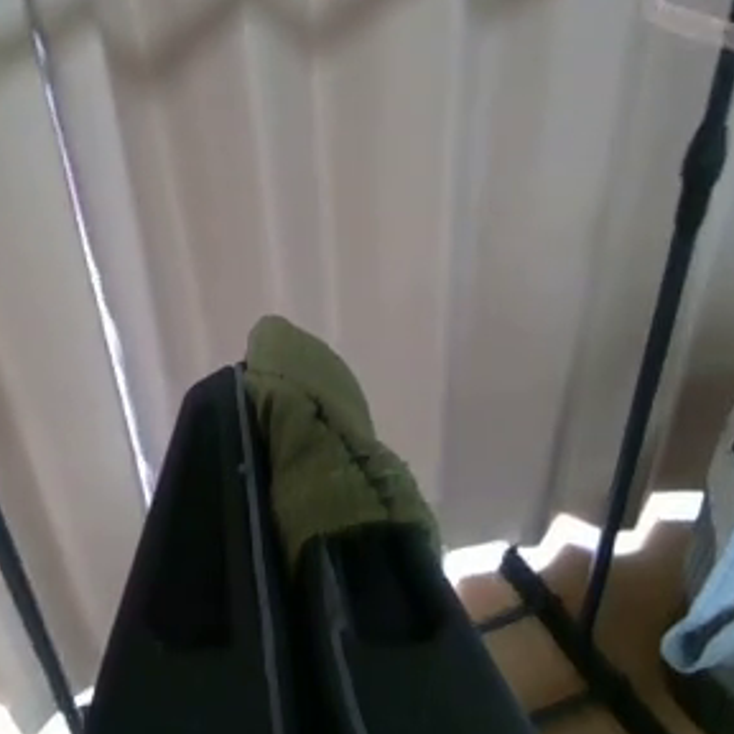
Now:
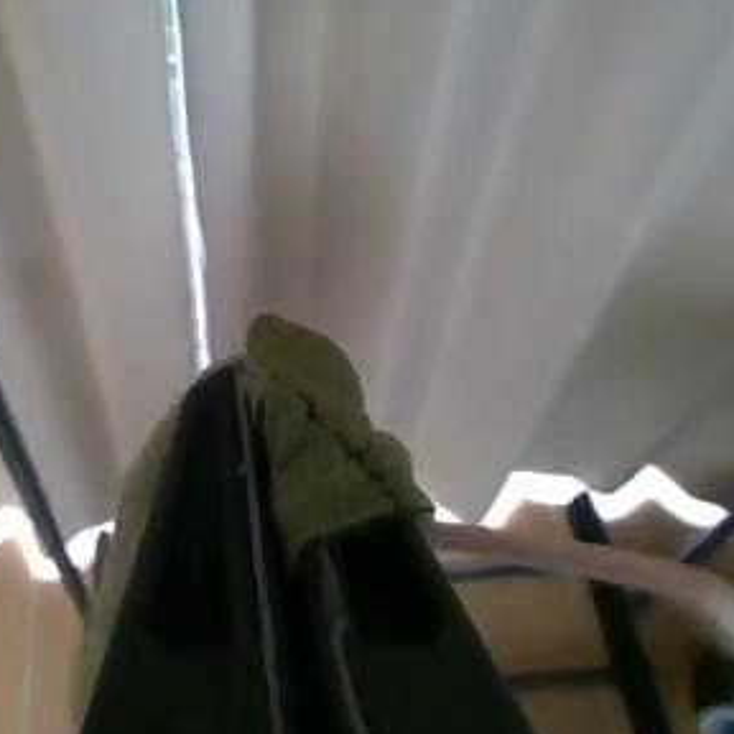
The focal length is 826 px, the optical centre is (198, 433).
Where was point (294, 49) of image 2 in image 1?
[158, 175]
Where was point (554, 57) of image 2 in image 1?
[343, 149]
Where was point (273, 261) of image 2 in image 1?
[182, 361]
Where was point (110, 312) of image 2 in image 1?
[54, 439]
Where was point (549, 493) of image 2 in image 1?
[483, 562]
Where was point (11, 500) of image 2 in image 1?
out of view
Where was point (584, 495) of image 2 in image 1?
[512, 551]
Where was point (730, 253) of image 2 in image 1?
[527, 281]
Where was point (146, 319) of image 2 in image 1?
[86, 439]
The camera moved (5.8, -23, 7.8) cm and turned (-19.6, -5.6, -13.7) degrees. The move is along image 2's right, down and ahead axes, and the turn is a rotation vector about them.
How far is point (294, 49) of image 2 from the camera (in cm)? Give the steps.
In image 1: (158, 175)
Lens distortion: small
Corrected for the turn = (158, 175) rotated by (19.6, 5.6, 13.7) degrees = (352, -180)
Parallax in y = -180 − 49 = -229 px
Pixels from centre = -180 − 433 = -613 px
Depth = (focal length × move down − pixels from centre × move ahead) / parallax = (826 × (-23) − (-613) × 7.8) / (-229) = (-18998 − (-4781.4)) / (-229) = -14216.6 / (-229) = 62.1 cm
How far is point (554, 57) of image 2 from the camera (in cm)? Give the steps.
In image 1: (343, 149)
Lens distortion: small
Corrected for the turn = (343, 149) rotated by (19.6, 5.6, 13.7) degrees = (584, -170)
Parallax in y = -170 − 57 = -227 px
Pixels from centre = -170 − 433 = -603 px
Depth = (focal length × move down − pixels from centre × move ahead) / parallax = (826 × (-23) − (-603) × 7.8) / (-227) = (-18998 − (-4703.4)) / (-227) = -14294.6 / (-227) = 63.0 cm
